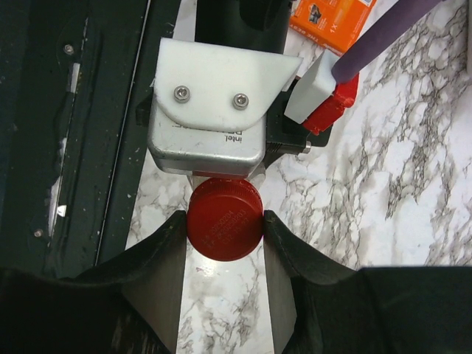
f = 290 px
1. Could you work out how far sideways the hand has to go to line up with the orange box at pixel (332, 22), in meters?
0.127 meters to the right or so.
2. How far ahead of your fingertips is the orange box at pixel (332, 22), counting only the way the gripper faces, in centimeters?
Something like 30.2 centimeters.
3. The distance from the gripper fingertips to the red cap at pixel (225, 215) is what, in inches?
The gap is 0.6 inches.
